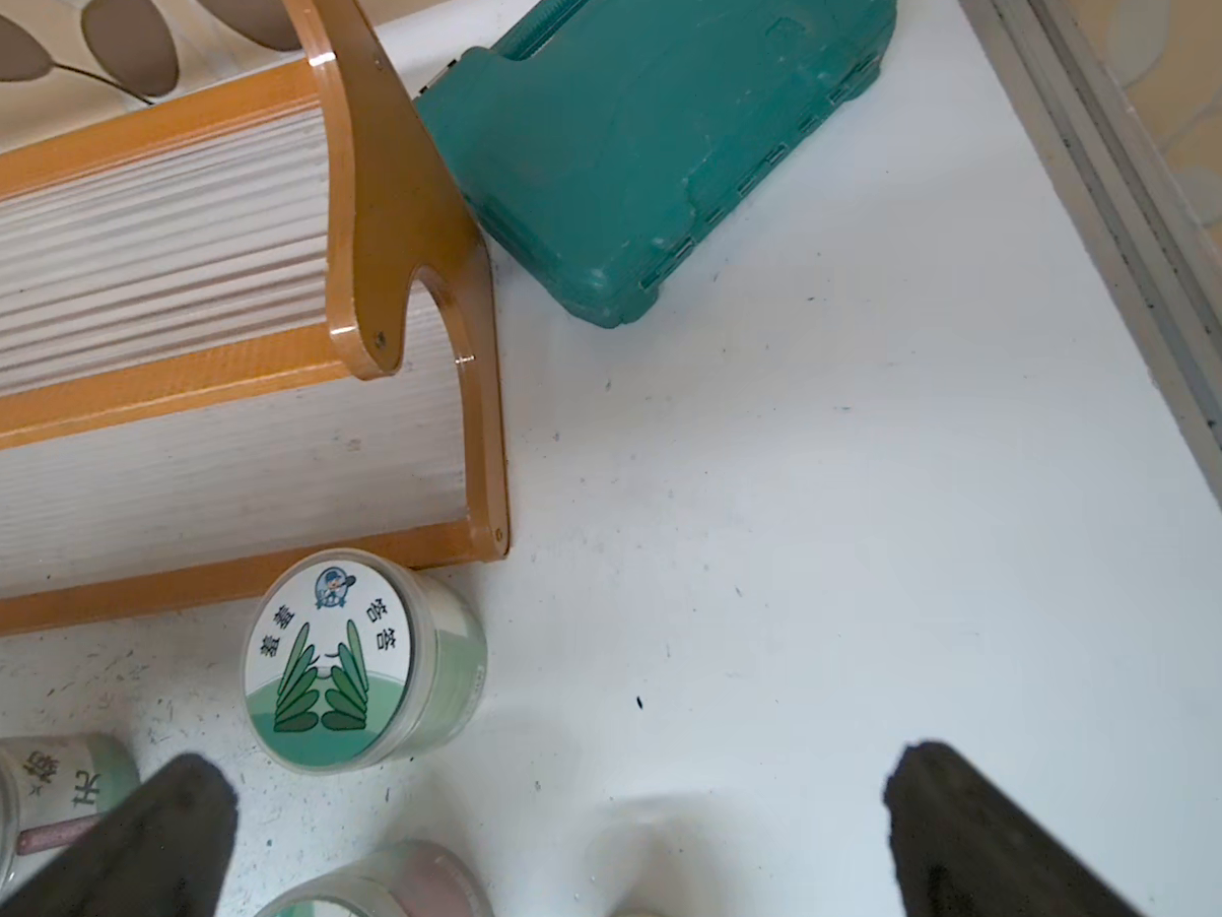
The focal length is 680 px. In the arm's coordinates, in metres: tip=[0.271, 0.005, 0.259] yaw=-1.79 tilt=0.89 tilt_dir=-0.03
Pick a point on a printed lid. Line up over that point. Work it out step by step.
Printed lid: pixel (330, 645)
Going straight down, the gripper lands at: (672, 745)
Offset right in the picture ≈ -0.133 m
Offset up in the picture ≈ 0.035 m
Picture right, in the arm's axes = (cos(yaw), sin(yaw)) = (cos(-1.79), sin(-1.79)) = (-0.217, -0.976)
Picture up, in the arm's axes = (-sin(yaw), cos(yaw)) = (0.976, -0.217)
Move = offset right * picture right + offset up * picture up = -0.133 * (-0.217, -0.976) + 0.035 * (0.976, -0.217) = (0.063, 0.122) m
Goal = tip + move = (0.271, 0.005) + (0.063, 0.122) = (0.334, 0.127) m
Length of the move = sqrt(0.063^2 + 0.122^2) = 0.137 m
Lined up to begin with (within 0.02 m)? 0.137 >= 0.02, so no
